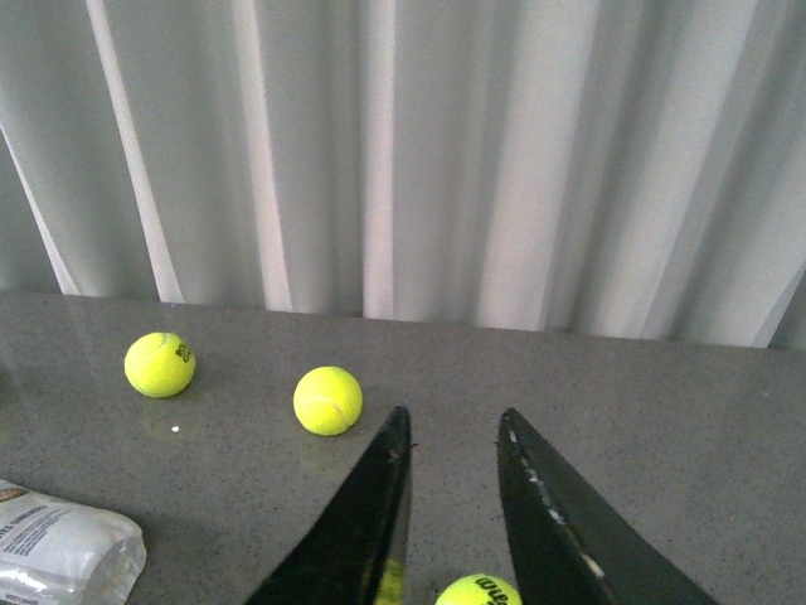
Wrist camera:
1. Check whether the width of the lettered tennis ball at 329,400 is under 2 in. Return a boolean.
False
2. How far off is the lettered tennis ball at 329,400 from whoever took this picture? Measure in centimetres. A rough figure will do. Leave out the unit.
47
